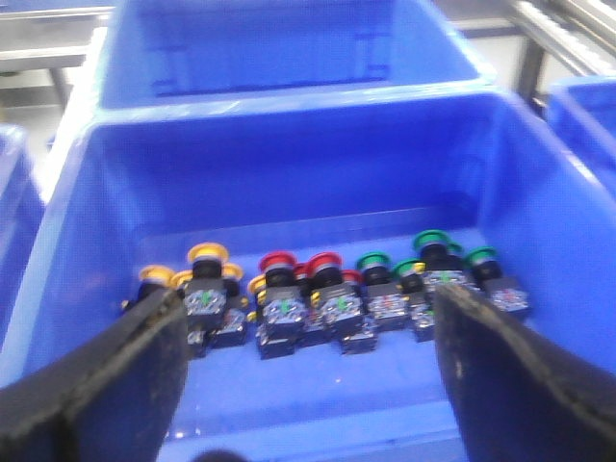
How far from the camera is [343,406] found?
0.412 m

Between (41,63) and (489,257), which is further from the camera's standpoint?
(41,63)

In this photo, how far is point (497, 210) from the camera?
0.514 meters

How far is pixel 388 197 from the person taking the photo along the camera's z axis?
561mm

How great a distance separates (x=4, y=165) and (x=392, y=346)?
1.238ft

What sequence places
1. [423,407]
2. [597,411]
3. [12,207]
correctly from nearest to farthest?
1. [597,411]
2. [423,407]
3. [12,207]

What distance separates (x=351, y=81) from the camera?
0.798 metres

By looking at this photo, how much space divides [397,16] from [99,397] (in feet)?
2.479

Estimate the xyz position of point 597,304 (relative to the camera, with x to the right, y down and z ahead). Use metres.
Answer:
(0.229, 0.075, 0.378)

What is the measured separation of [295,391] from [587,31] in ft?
3.439

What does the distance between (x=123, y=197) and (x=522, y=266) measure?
410mm

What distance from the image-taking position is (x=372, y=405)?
0.413 meters

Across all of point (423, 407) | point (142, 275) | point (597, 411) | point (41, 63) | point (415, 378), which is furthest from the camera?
point (41, 63)

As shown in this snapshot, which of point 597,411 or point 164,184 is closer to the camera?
point 597,411

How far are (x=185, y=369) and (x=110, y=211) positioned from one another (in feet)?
1.265

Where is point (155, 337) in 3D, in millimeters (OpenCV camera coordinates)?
(-30, 25, 93)

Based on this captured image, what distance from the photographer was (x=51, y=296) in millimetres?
314

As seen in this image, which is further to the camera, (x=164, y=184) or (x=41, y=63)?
(x=41, y=63)

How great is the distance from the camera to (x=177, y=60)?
2.401ft

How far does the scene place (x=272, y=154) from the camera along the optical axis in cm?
49.1

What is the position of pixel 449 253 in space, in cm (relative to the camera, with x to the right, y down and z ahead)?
(14.1, 4.4, 47.5)

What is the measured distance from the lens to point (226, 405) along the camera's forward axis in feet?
1.350

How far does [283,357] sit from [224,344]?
5.6cm
